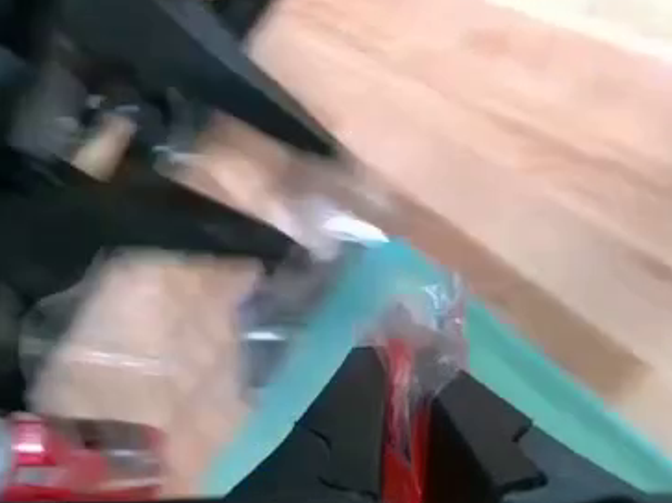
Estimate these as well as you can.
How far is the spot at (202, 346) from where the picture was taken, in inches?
The depth is 18.9 inches.

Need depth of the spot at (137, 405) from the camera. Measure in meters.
Around 0.509 meters.

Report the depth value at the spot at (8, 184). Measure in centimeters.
Maybe 16.6 centimeters.

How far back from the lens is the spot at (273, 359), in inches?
Roughly 16.2 inches.

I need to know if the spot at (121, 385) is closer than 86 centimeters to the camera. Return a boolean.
True

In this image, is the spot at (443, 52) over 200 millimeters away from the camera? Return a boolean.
True

